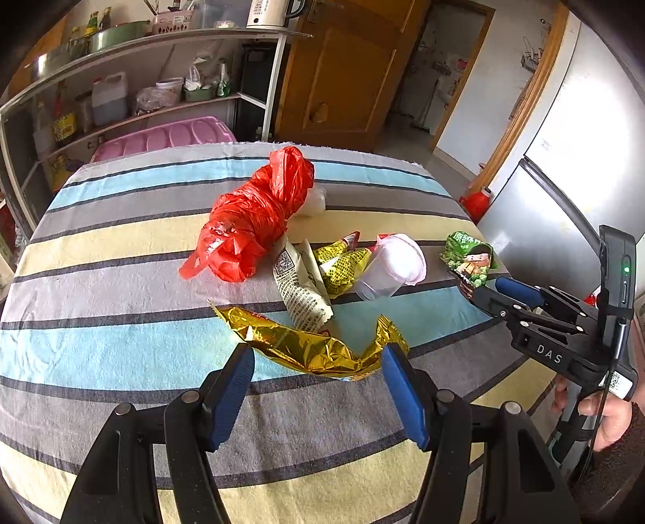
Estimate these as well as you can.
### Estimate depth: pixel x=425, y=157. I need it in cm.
201.2 cm

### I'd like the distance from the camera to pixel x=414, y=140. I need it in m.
2.289 m

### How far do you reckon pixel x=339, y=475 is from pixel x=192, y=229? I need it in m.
0.206 m

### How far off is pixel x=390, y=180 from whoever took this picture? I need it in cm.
31.4 cm

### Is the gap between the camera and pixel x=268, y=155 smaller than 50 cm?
Yes

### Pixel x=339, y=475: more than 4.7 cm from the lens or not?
Yes

